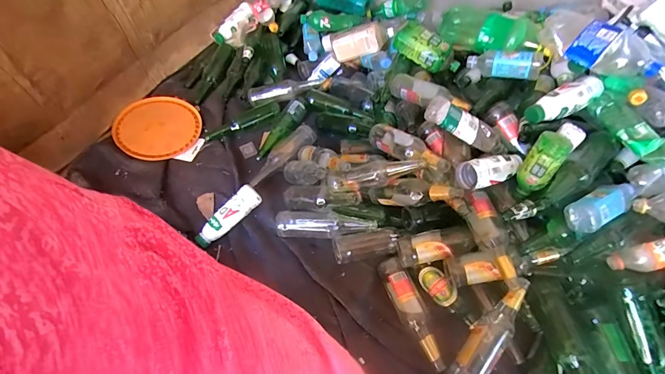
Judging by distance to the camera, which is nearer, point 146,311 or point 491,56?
point 146,311

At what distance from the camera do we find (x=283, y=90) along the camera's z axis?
4.091 ft

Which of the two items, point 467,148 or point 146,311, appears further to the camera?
point 467,148

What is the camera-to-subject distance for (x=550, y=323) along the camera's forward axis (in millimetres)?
781

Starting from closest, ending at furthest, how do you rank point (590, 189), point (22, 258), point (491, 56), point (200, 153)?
point (22, 258) < point (590, 189) < point (491, 56) < point (200, 153)

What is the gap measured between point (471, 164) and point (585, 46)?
0.363 meters

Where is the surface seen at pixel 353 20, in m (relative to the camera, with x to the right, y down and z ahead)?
(0.083, -0.644, 1.411)

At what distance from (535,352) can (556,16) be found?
0.755 m

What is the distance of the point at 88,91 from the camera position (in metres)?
1.099

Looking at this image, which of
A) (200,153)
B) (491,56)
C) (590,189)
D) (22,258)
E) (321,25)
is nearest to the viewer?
(22,258)

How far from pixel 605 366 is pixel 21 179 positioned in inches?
35.89

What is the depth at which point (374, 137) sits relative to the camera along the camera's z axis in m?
1.033

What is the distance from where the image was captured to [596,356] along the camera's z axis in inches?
27.58

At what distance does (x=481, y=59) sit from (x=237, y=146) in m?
0.763

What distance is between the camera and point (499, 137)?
89.4cm

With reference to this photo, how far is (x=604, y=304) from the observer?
73.0 cm

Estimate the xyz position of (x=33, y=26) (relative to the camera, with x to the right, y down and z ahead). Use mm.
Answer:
(-735, -395, 897)

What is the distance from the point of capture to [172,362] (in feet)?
0.541

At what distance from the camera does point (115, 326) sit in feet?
0.477

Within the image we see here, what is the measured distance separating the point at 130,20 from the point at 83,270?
1269 mm

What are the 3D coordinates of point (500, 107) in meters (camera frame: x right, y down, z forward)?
(0.413, -0.197, 0.899)

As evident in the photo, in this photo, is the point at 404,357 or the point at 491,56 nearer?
the point at 404,357

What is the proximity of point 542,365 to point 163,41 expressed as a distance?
4.655 feet
